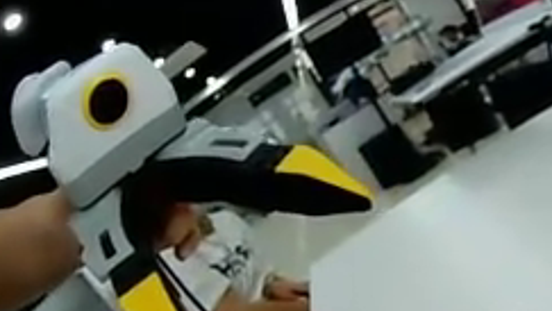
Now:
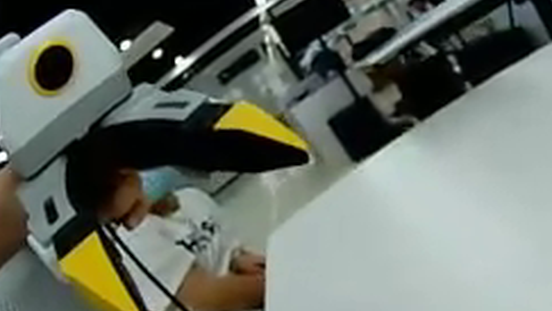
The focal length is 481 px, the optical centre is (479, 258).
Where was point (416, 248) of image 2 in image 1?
[463, 291]
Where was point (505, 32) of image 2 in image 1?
[538, 65]
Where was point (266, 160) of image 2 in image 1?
[329, 204]
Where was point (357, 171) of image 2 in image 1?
[399, 207]
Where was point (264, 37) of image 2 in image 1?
[296, 61]
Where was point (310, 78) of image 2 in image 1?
[341, 104]
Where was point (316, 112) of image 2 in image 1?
[348, 138]
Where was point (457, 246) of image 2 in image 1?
[505, 291]
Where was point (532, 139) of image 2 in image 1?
out of view
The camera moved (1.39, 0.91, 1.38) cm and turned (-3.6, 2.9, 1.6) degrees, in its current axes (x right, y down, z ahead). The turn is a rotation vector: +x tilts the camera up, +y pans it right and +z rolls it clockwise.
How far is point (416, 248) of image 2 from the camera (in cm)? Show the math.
Match in image 1: (463, 291)
Lens distortion: small
Corrected for the turn = (463, 291) rotated by (3.6, -2.9, -1.6) degrees = (439, 262)
Disparity in x = 439 - 416 = 23 px
Pixels from centre = 439 - 479 = -40 px
Depth = (focal length * move right - pixels from centre * move ahead) / disparity = (481 * 1.39 - (-40) * 1.38) / 23 = (668.59 - (-55.2)) / 23 = 723.79 / 23 = 31.5 cm
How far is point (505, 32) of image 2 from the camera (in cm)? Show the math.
Match in image 1: (538, 65)
Lens distortion: too large to triangulate
Estimated depth: about 201.1 cm
